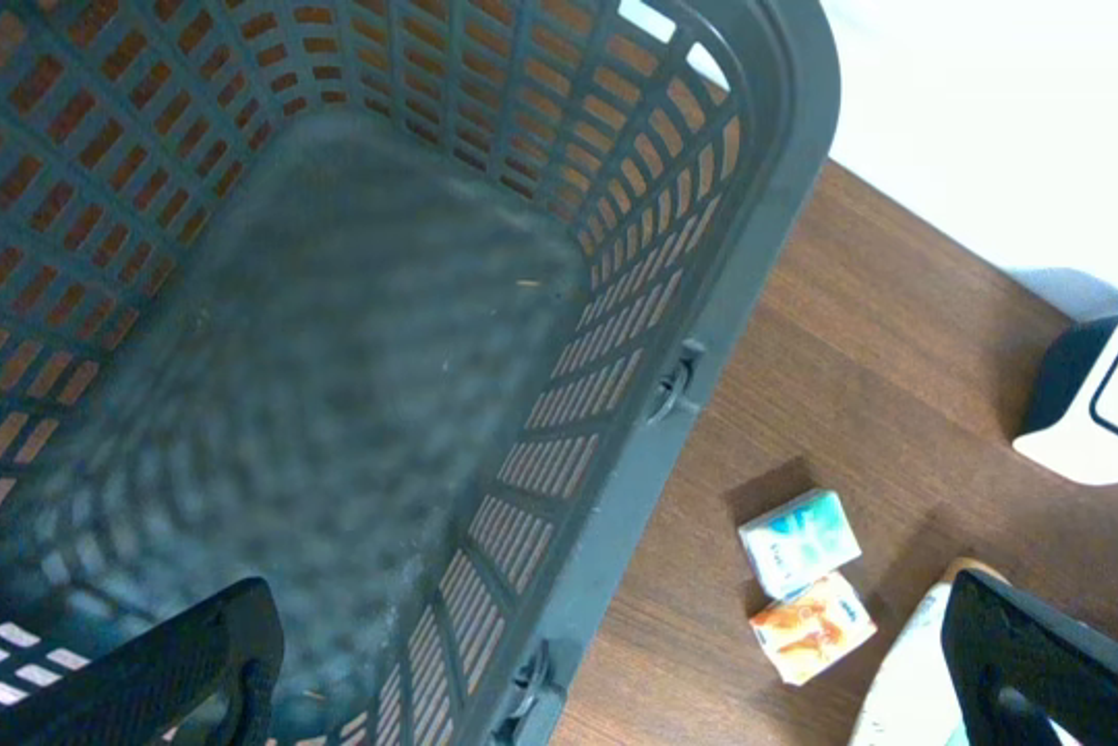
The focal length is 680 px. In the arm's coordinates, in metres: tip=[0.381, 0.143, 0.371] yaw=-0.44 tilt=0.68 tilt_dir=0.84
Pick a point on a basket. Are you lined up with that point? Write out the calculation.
Basket: pixel (369, 235)
Where the gripper would land, going straight down: (508, 540)
Offset right in the image ≈ -0.088 m
Offset up in the image ≈ 0.187 m
Image right, in the arm's axes = (cos(yaw), sin(yaw)) = (cos(-0.44), sin(-0.44)) = (0.905, -0.426)
Image up, in the arm's axes = (-sin(yaw), cos(yaw)) = (0.426, 0.905)
Move = offset right × image right + offset up × image up = -0.088 × (0.905, -0.426) + 0.187 × (0.426, 0.905) = (0.000, 0.207) m
Target = tip + move = (0.381, 0.143) + (0.000, 0.207) = (0.381, 0.350) m
Length of the move = √(0.000² + 0.207²) = 0.207 m
Lined up (within 0.02 m)? 0.207 ≥ 0.02, so no
